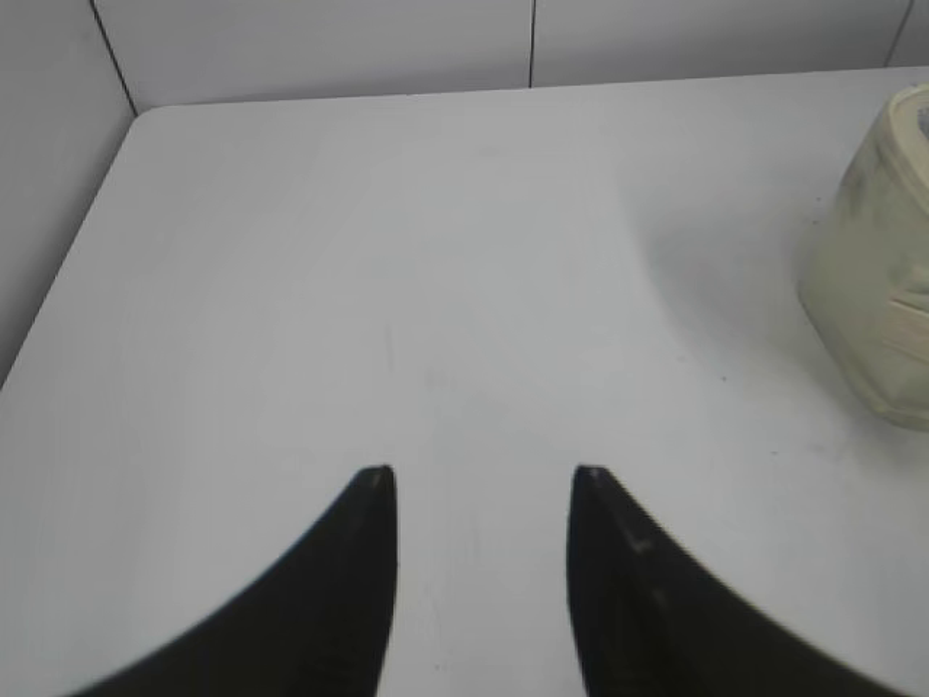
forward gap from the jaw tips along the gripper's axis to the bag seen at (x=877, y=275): 26 centimetres
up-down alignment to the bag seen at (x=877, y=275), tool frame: down 4 centimetres
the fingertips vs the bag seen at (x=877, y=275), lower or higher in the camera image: lower
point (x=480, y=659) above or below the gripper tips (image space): below
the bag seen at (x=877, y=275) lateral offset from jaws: right 21 centimetres
